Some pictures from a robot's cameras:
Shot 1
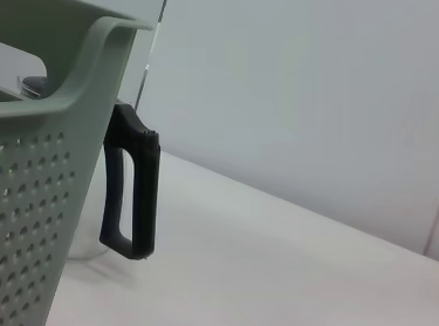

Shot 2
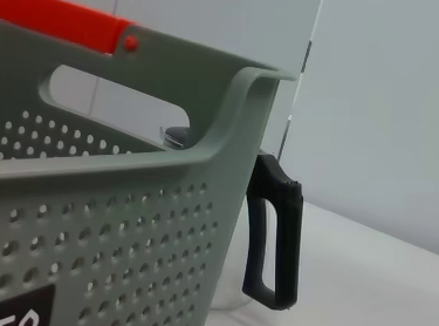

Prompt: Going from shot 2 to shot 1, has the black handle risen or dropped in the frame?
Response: risen

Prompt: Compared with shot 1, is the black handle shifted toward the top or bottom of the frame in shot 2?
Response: bottom

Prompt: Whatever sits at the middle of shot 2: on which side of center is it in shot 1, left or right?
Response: left

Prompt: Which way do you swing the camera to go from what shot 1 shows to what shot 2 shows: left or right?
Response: left

